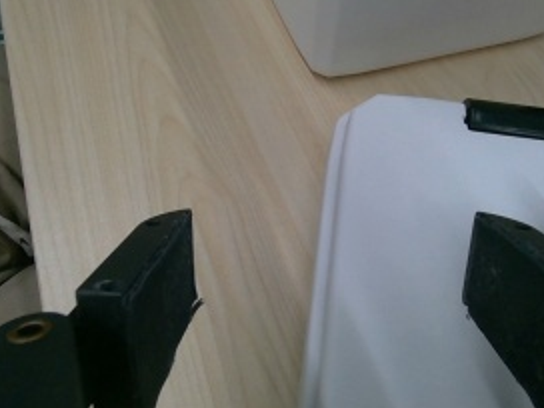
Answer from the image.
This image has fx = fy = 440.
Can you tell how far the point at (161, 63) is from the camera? 240 mm
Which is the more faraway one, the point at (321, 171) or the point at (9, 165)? The point at (9, 165)
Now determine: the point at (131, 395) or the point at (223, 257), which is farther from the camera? The point at (223, 257)
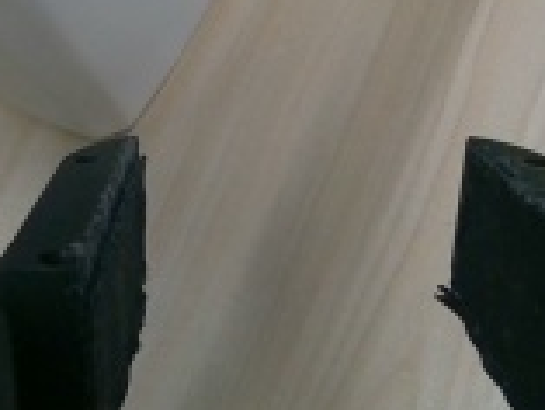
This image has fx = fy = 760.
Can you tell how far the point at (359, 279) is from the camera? 201 mm
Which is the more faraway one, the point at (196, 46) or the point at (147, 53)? The point at (196, 46)
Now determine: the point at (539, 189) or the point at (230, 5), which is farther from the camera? The point at (230, 5)
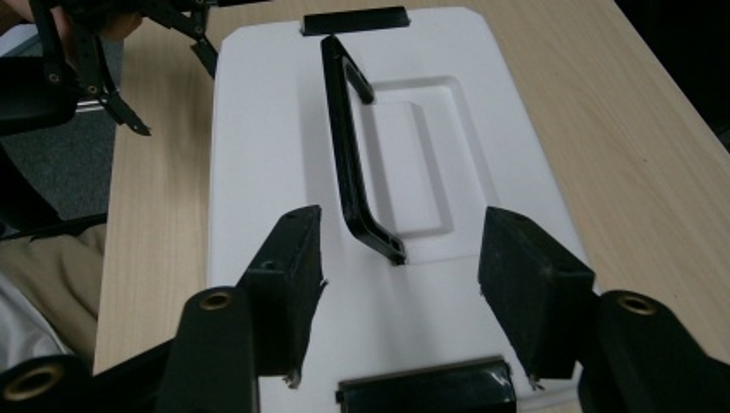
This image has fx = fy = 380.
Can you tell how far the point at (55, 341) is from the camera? 362 mm
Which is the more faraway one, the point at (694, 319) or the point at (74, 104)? The point at (74, 104)
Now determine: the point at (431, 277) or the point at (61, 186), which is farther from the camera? The point at (61, 186)
